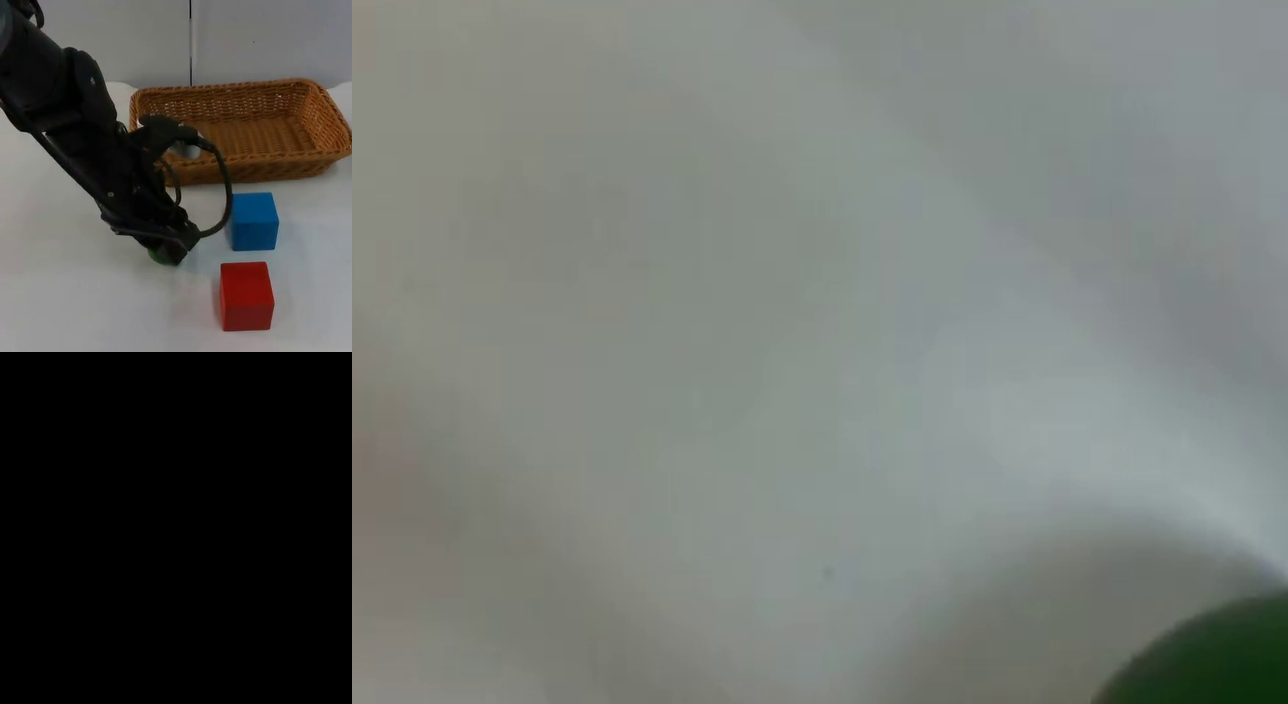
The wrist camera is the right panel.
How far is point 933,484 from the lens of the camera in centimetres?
13.4

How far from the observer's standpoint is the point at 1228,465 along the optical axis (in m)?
0.139

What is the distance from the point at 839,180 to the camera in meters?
0.133

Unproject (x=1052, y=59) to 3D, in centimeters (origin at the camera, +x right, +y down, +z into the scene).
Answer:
(1.9, -2.4, 13.7)

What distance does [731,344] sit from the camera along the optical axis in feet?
0.429

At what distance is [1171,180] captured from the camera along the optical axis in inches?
5.47

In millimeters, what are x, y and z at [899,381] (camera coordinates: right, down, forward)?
(7, 2, 134)

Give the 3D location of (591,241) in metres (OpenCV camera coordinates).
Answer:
(-0.018, -0.009, 0.128)

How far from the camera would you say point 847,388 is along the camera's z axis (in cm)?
13.3

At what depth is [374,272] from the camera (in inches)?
4.90

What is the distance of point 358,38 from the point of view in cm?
12.5

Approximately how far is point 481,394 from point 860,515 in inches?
1.27

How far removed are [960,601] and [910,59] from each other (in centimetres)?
4.5

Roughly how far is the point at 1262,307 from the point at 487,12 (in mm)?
69

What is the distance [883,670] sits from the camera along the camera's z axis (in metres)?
0.132

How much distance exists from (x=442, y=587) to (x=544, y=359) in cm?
2.0

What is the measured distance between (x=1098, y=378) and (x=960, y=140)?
2.3 cm
